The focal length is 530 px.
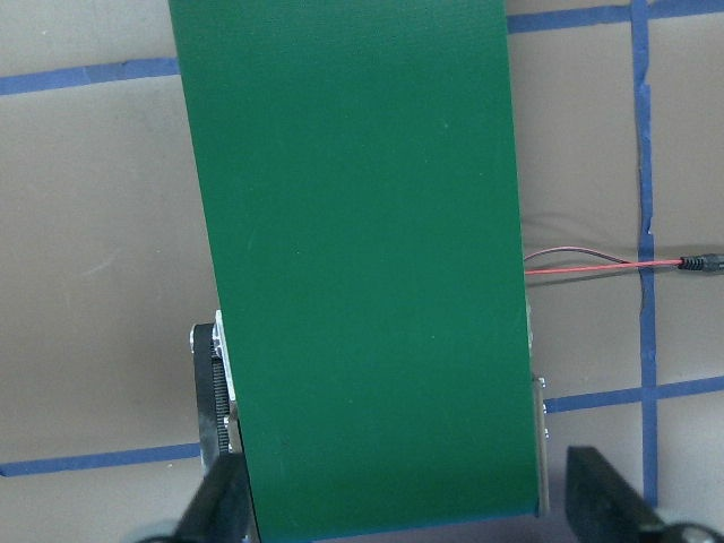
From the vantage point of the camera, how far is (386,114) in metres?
0.244

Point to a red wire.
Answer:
[598, 268]

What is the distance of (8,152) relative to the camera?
0.311 meters

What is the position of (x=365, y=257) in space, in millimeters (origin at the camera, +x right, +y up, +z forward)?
(1, 7, 255)

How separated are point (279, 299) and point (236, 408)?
2.51 inches

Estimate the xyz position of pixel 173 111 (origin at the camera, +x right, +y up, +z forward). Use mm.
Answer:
(-112, 94, 310)

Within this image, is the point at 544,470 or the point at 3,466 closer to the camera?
the point at 544,470

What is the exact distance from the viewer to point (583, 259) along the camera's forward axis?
0.330 meters

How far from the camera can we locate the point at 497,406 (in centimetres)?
26.9

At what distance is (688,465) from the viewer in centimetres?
35.6

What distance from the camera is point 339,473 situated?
0.275 m

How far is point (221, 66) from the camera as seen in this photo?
0.238 metres

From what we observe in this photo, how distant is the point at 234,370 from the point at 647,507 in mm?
195

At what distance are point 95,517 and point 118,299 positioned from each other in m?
0.154

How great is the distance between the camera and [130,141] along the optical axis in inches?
12.27

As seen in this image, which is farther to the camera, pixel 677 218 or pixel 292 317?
pixel 677 218

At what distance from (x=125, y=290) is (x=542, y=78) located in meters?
0.284

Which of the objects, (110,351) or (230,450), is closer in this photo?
(230,450)
